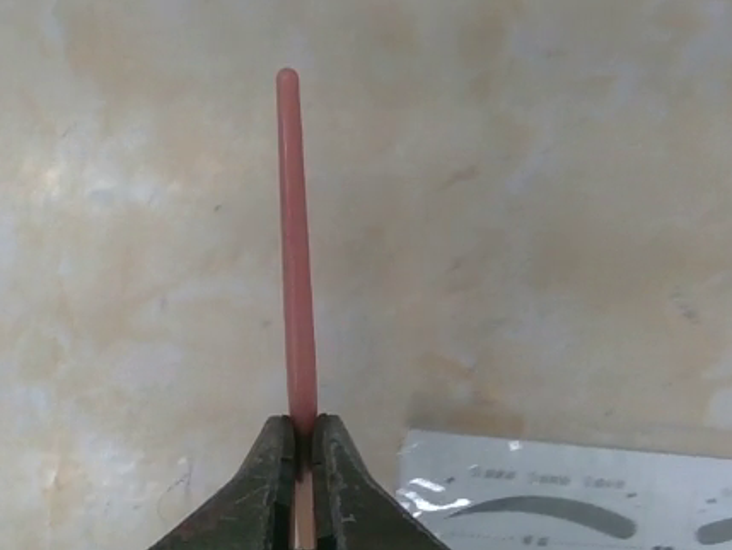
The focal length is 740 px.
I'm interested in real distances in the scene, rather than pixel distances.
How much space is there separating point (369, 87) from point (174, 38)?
0.048m

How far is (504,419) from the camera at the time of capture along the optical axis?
7.70 inches

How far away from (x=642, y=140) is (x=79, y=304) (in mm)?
148

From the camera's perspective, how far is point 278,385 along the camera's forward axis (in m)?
0.188

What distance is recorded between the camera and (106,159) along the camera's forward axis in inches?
7.03

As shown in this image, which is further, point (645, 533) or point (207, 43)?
point (645, 533)

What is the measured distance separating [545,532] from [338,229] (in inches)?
3.89

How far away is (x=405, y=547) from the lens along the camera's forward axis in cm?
8.2

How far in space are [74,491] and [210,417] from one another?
4.0cm

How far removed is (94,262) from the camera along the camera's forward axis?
0.180 meters

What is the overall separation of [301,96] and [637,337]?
0.107 meters

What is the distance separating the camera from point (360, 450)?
192 millimetres

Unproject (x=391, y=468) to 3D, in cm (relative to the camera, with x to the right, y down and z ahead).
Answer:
(0.7, 5.1, 19.3)

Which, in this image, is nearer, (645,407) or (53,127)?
(53,127)

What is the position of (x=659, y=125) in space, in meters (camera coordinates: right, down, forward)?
(0.074, -0.038, 0.195)

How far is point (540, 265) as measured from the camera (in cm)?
19.4

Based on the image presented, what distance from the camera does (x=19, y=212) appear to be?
17.7 cm

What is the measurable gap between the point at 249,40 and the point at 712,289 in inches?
5.33

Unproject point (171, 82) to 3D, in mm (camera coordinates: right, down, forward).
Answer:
(-47, -46, 179)

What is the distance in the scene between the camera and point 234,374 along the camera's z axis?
186 mm
